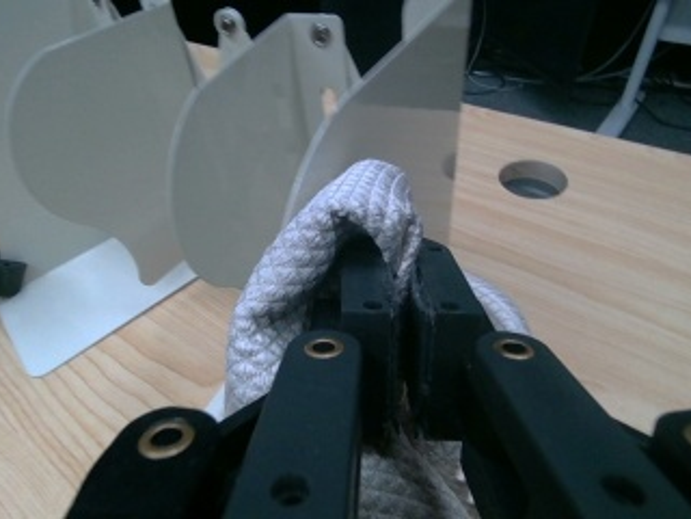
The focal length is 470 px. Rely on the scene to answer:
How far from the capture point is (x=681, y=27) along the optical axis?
4.427ft

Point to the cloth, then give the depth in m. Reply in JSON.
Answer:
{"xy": [318, 260], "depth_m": 0.092}

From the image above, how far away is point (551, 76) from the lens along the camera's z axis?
1540 mm

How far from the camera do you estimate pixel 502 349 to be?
71 millimetres

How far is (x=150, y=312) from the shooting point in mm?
292

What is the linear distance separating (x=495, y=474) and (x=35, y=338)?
304 millimetres

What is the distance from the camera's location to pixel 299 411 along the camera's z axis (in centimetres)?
5.8

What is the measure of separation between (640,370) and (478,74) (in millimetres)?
1852

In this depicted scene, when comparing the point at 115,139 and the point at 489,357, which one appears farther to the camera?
the point at 115,139

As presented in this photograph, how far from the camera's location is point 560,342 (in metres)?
0.250

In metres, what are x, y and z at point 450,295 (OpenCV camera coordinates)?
(0.018, 0.006, 0.082)

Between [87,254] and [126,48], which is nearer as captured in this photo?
[126,48]

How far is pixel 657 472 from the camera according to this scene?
4.8 cm

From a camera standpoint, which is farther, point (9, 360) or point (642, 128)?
point (642, 128)

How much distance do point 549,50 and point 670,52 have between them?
529mm

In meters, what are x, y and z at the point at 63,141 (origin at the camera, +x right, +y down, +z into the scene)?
(-0.133, -0.056, 0.223)

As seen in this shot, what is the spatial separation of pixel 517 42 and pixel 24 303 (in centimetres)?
175.1

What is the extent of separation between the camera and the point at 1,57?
262 mm
